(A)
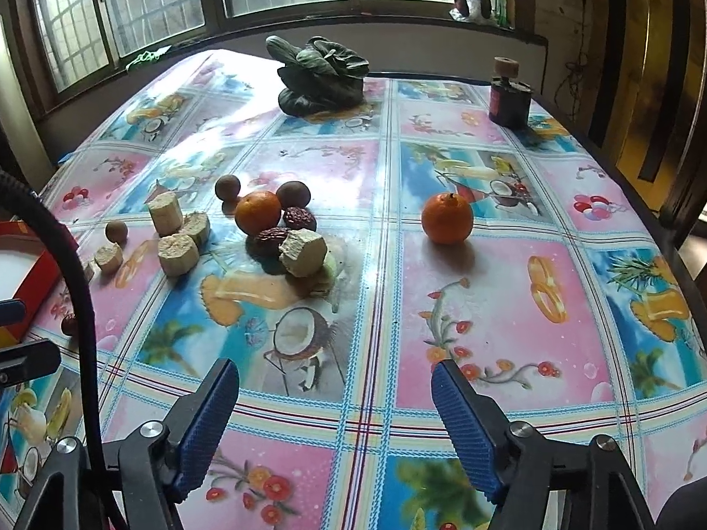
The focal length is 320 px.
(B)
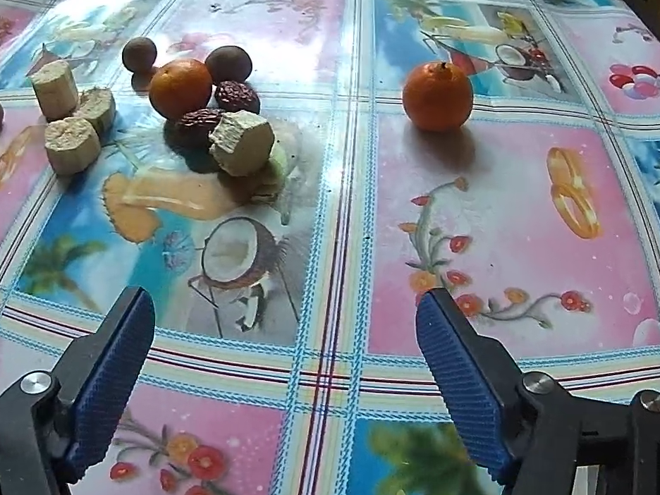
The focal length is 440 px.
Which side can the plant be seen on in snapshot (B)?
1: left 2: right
1
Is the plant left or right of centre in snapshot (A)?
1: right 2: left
2
